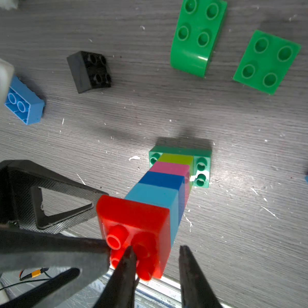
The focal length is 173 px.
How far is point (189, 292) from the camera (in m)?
0.065
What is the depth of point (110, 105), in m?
0.202
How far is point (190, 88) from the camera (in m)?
0.164
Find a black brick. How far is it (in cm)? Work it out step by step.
Position in the image: (89, 70)
Edges: (71, 75), (107, 65)
Apparent size = sqrt((107 - 71)^2 + (75 - 65)^2) = 37 px
Actual size: about 3.7 cm
Distance = focal length * actual size / apparent size = 173 * 3.7 / 37 = 17.3 cm
